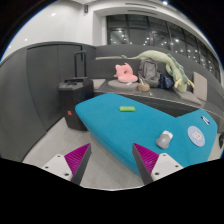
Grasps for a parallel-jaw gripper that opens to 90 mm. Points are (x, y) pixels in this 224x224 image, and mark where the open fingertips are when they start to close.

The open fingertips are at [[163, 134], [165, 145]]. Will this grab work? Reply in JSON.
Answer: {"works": false, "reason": "too_narrow"}

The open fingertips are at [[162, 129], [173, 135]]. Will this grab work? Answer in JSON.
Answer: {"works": false, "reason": "misses"}

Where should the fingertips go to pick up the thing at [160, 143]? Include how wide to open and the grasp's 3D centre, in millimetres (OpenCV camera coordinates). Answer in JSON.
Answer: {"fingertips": [[158, 136], [171, 143]], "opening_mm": 87, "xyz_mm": [266, 144, 369]}

